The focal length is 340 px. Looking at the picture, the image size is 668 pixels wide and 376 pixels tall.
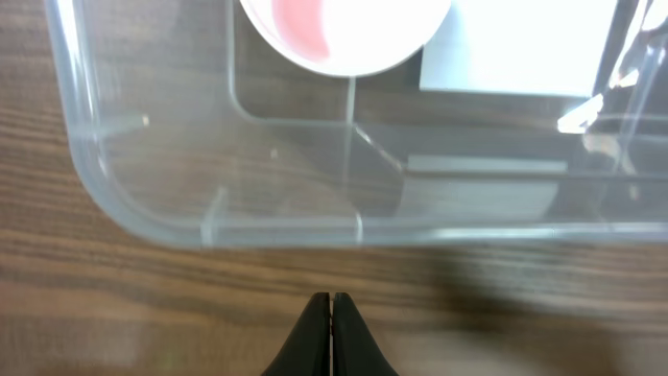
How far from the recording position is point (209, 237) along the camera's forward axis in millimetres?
236

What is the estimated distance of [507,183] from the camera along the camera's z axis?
0.246 meters

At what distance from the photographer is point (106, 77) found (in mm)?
197

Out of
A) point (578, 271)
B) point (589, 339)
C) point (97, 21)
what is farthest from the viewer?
point (589, 339)

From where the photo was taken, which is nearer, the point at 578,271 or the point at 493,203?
the point at 493,203

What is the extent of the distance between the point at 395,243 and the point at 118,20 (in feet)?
0.735

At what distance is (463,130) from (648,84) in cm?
13.4

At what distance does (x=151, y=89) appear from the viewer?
201 mm

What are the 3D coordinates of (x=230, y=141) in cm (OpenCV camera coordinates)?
(-6.7, -3.0, 21.6)

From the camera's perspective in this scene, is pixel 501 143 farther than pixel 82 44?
Yes

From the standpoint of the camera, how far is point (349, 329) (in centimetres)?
7.1

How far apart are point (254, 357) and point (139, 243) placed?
0.419 feet

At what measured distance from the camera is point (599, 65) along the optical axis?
22.4cm

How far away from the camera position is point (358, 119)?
0.721 ft

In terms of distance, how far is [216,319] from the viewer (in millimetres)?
258

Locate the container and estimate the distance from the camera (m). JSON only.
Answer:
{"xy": [137, 179], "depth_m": 0.218}

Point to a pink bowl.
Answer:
(334, 30)

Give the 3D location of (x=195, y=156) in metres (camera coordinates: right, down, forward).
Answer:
(-0.089, -0.021, 0.217)

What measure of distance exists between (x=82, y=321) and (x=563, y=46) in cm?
38.5
